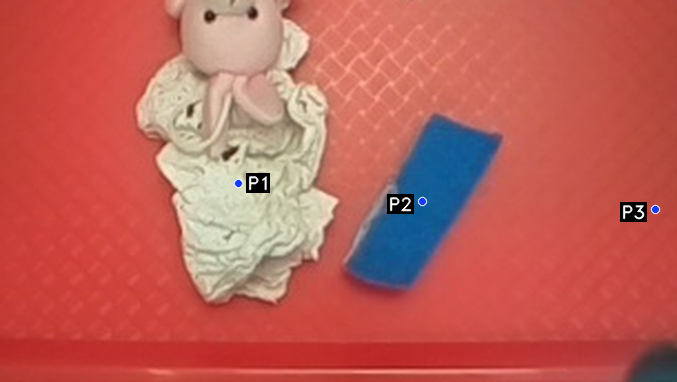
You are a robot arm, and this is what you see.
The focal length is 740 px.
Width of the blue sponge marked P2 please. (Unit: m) 0.029 m
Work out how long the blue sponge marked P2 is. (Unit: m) 0.074 m
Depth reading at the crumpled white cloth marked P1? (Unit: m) 0.288 m
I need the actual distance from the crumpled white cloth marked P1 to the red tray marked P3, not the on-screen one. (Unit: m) 0.172 m
